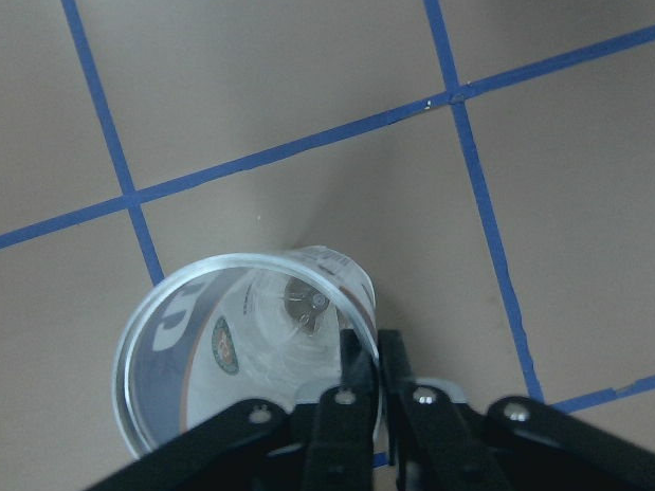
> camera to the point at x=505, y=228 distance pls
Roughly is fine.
That's 35 centimeters.
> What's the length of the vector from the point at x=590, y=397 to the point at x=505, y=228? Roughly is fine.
~14 centimeters
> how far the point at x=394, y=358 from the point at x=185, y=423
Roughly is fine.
It comes to 12 centimeters.
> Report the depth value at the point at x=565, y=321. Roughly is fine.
The camera is 35 centimeters from the point at x=565, y=321.
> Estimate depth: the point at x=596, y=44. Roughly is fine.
Depth: 34 centimeters.
